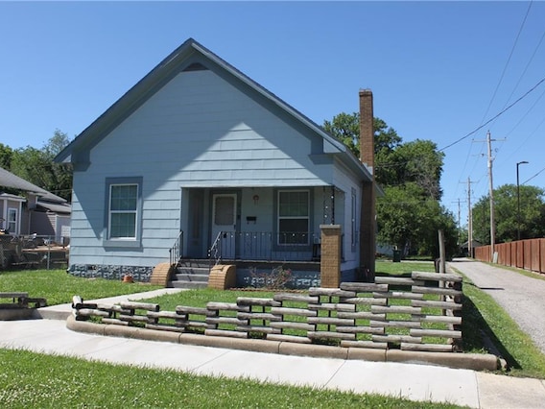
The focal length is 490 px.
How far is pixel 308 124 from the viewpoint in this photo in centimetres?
1415

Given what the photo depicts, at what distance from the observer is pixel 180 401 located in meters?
4.92

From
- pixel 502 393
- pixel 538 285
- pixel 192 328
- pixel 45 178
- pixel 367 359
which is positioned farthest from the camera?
pixel 45 178

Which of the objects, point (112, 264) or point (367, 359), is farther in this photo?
point (112, 264)

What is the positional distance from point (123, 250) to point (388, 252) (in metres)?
42.4

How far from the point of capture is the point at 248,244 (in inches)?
639

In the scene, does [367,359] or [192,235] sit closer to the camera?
[367,359]

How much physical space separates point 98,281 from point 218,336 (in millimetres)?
8765

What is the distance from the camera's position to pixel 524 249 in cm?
3115

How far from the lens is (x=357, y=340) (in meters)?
7.32

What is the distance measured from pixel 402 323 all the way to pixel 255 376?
95.7 inches

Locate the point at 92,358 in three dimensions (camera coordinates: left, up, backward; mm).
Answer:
(2482, -2124, -6796)

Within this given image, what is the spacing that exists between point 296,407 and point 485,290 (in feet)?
45.6

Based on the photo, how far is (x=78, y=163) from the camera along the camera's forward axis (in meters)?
16.9

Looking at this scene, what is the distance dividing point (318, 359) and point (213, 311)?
1.98 metres

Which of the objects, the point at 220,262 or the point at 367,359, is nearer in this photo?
the point at 367,359

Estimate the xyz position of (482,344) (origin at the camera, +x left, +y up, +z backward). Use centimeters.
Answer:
(-310, -206, -735)

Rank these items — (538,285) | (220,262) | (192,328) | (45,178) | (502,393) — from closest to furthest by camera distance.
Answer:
(502,393) < (192,328) < (220,262) < (538,285) < (45,178)

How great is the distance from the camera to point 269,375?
6.11 m

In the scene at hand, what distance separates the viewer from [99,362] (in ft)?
21.3

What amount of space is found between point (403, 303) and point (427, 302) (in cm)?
428

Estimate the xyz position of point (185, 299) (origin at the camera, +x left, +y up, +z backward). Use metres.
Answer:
(2.04, -2.22, -11.61)

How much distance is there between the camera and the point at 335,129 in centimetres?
6936
